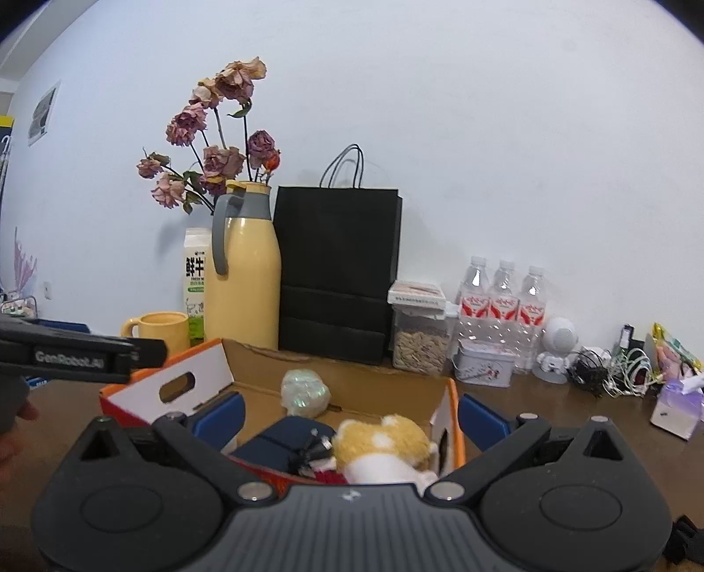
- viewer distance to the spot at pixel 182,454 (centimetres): 6.6
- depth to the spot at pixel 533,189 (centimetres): 58.5
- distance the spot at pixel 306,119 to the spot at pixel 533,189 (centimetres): 53.9
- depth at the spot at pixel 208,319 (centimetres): 52.7
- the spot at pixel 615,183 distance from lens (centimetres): 52.1
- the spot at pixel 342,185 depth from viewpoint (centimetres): 68.3
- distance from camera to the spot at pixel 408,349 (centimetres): 58.4
